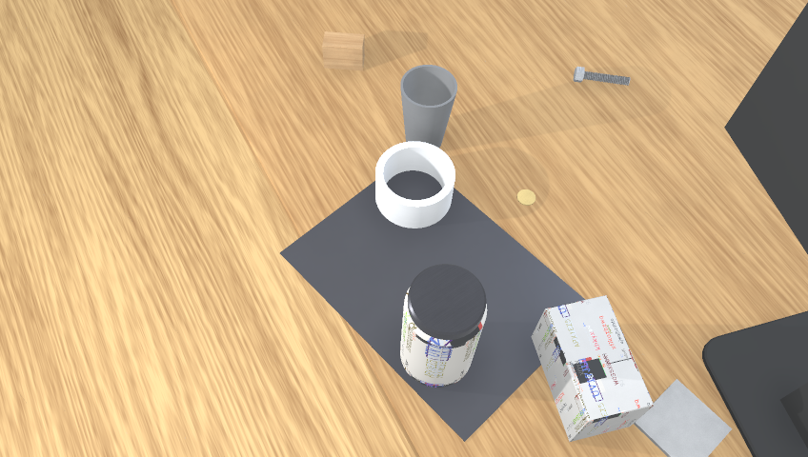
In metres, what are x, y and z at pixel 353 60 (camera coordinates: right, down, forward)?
(-0.068, -0.229, 0.959)

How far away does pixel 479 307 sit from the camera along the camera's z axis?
639mm

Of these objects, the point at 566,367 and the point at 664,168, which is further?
the point at 664,168

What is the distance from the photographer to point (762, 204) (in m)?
0.884

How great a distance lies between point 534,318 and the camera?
79.2 centimetres

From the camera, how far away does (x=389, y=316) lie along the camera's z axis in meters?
0.787

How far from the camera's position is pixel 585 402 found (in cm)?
66.7

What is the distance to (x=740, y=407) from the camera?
739 millimetres

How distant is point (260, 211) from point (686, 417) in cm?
115.3

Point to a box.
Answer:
[590,368]

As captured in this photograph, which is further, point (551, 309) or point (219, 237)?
point (219, 237)

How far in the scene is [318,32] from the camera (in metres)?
1.011

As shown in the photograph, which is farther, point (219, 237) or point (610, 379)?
point (219, 237)

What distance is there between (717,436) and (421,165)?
17.61 inches

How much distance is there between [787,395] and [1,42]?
2.024 metres

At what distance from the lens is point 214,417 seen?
1.418m

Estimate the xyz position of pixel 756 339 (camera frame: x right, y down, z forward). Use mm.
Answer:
(389, 123, 779)

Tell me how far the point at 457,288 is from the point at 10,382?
1194 millimetres

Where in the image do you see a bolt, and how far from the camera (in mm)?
(598, 77), 967 mm
